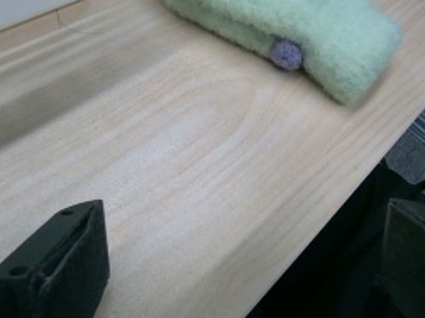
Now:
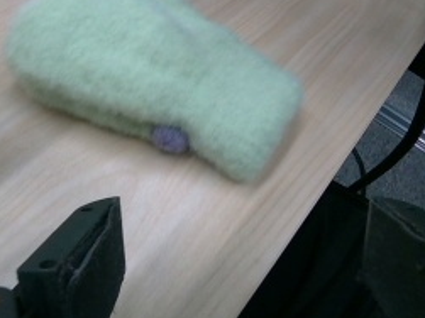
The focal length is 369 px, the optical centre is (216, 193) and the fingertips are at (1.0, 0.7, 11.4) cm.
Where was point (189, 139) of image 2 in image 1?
[306, 56]
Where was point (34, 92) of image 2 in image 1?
out of view
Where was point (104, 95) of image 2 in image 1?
[241, 5]
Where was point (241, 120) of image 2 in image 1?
[353, 45]
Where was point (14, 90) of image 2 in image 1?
out of view
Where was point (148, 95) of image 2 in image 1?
[280, 10]
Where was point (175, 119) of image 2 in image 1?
[300, 34]
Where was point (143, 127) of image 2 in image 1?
[265, 42]
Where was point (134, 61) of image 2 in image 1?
out of view
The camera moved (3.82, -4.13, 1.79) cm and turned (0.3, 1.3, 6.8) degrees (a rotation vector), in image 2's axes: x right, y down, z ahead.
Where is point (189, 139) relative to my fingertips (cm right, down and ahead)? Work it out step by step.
In image 1: (306, 56)
Lens distortion: small
Corrected for the turn = (306, 56) rotated by (-0.3, -1.3, -6.8) degrees = (280, 50)
Disparity in x = 280 - 189 = 91 px
Pixels from centre = 280 - 216 = 64 px
Depth = (focal length * move right - pixels from centre * move ahead) / disparity = (369 * 3.82 - 64 * 1.79) / 91 = (1409.58 - 114.56) / 91 = 1295.02 / 91 = 14.2 cm
Right of the camera = (x - centre x) * depth / focal length = (189 - 216) * 14.2 / 369 = -1.0 cm
Down from the camera = (y - centre y) * depth / focal length = (139 - 193) * 14.2 / 369 = -2.1 cm
Offset = (right, down, depth) - fingertips = (-1.0, -2.1, 14.2) - (1.0, 0.7, 11.4) = (-2.0, -2.8, 2.8) cm
Between the fingers? no
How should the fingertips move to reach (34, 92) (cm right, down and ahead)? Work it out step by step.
In image 1: out of view, so can't triangulate
Estimated depth ≈ 14.0 cm
Right of the camera = (x - centre x) * depth / focal length = (34 - 216) * 14.0 / 369 = -6.9 cm
Down from the camera = (y - centre y) * depth / focal length = (92 - 193) * 14.0 / 369 = -3.8 cm
Offset = (right, down, depth) - fingertips = (-6.9, -3.8, 14.0) - (1.0, 0.7, 11.4) = (-7.9, -4.5, 2.6) cm
Between the fingers? no
